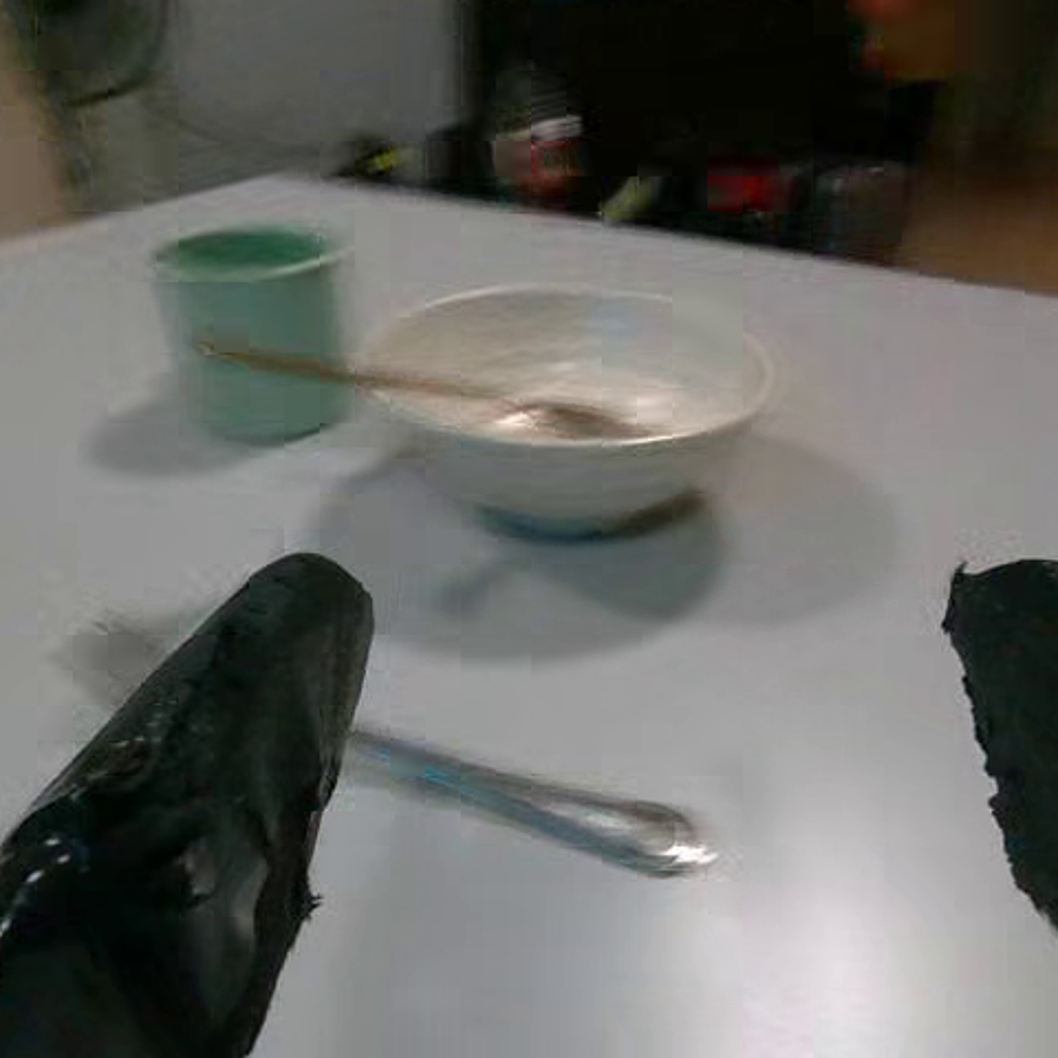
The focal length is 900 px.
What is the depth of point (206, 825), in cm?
6.2
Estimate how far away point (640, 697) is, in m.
0.275
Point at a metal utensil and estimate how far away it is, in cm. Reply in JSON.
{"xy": [549, 417], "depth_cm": 37.1}
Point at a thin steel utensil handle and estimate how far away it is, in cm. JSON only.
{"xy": [653, 838], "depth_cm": 23.1}
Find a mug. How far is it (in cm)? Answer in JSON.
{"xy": [261, 298], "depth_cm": 36.9}
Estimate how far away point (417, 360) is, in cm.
36.7
